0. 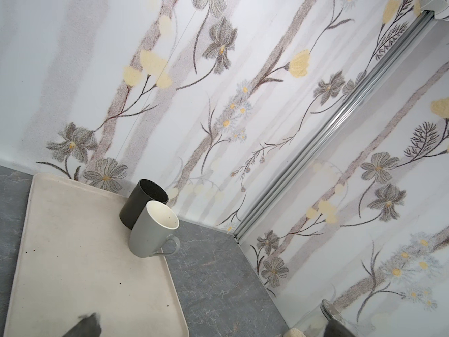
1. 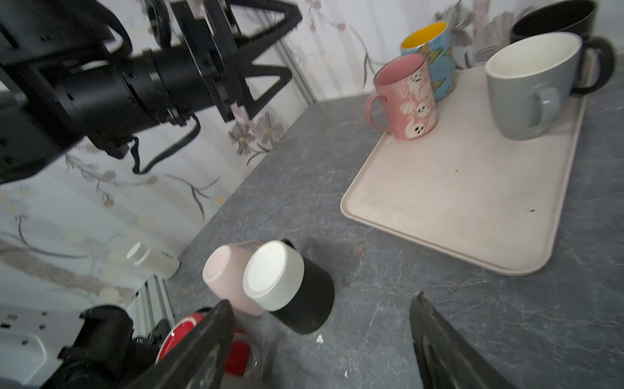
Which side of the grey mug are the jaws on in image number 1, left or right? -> Left.
